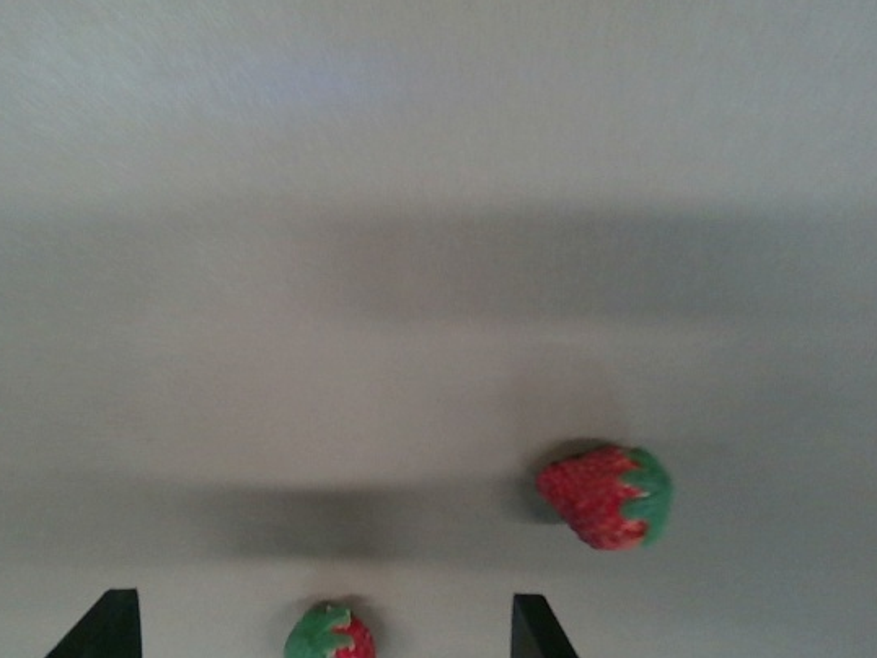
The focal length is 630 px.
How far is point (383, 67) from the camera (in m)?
0.16
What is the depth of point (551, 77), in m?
0.16
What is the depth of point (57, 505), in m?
0.21
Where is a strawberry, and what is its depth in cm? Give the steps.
Pixel: (610, 492)
Edges: (563, 515), (668, 480)
Size in pixels = sqrt((668 - 563)^2 + (515 - 480)^2) = 111 px
Physical size ≈ 3.1 cm
Depth = focal length * physical size / size in pixels = 630 * 3.1 / 111 = 17.6 cm
